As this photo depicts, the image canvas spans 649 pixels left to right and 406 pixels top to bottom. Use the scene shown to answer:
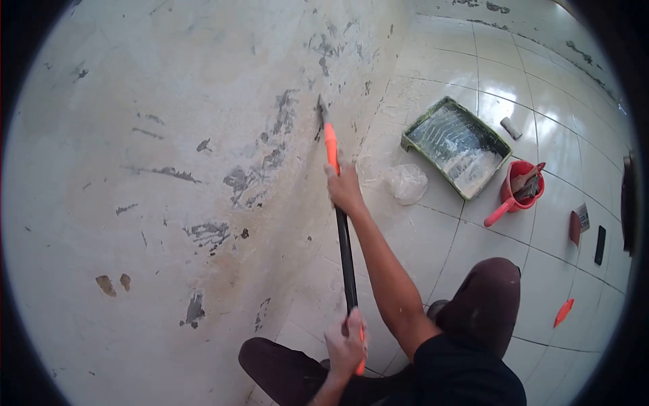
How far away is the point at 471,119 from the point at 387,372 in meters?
0.971

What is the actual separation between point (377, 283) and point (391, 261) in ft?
0.168

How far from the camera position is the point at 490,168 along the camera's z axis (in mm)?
539

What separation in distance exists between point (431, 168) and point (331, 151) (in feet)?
1.304

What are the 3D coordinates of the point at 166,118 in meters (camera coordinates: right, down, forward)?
(-0.246, -0.136, 0.245)

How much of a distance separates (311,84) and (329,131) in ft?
0.457

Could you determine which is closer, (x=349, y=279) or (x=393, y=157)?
(x=349, y=279)

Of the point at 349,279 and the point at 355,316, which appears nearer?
the point at 355,316

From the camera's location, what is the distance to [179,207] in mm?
317

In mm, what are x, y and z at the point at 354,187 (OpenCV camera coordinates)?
(67, -32, 407)

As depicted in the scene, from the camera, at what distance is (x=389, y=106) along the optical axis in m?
0.807

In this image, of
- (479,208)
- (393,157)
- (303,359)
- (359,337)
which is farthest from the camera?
(393,157)

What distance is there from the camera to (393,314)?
1.112 feet

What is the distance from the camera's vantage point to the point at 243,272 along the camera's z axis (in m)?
0.500

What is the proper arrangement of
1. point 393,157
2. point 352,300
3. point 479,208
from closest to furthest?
point 352,300 → point 479,208 → point 393,157

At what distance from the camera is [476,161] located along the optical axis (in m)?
0.578

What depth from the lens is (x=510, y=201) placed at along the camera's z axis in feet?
1.300

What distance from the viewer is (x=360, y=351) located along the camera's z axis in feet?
0.910

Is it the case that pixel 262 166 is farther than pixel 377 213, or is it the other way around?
pixel 377 213

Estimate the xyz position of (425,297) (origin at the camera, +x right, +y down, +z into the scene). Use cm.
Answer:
(33.4, 29.8, 55.0)

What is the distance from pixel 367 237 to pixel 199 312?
439 mm

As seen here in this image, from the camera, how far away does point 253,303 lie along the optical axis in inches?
22.45

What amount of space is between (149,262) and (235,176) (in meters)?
0.251
